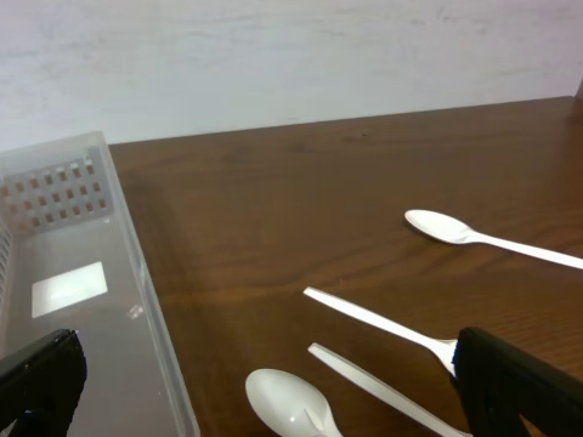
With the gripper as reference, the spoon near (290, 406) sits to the right.
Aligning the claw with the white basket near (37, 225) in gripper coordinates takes 0.235 meters to the left and 0.106 meters down.
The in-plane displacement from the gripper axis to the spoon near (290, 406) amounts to 0.018 meters to the right and 0.136 meters down.
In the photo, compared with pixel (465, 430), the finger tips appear higher.
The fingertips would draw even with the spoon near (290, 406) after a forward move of 0.100 meters.
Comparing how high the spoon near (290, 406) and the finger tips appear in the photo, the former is lower.
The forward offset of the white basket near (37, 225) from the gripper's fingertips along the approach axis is 0.293 meters.
